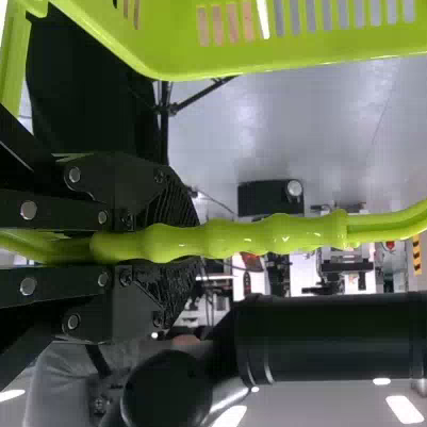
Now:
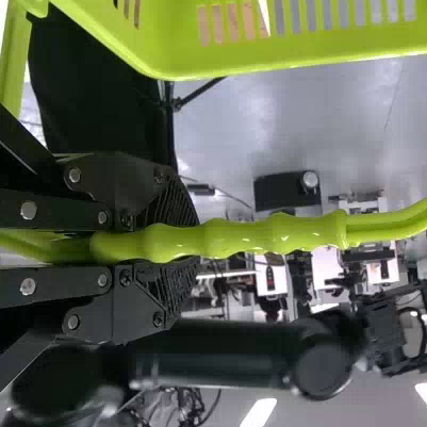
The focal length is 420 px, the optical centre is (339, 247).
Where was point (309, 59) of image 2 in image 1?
moved
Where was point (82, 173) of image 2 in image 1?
on the gripper
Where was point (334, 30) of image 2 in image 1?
moved
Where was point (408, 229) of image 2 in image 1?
moved
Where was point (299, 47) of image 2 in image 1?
moved
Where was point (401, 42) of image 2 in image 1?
moved
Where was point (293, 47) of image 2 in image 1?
moved
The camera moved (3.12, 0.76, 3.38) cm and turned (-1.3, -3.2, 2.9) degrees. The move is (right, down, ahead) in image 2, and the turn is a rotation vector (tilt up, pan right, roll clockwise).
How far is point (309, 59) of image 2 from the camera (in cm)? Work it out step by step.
Match in image 1: it moved, so can't triangulate
Estimated depth ~ 33.3 cm
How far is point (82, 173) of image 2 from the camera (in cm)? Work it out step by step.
Match in image 1: it moves with the camera, so can't triangulate
Estimated depth ~ 14.2 cm
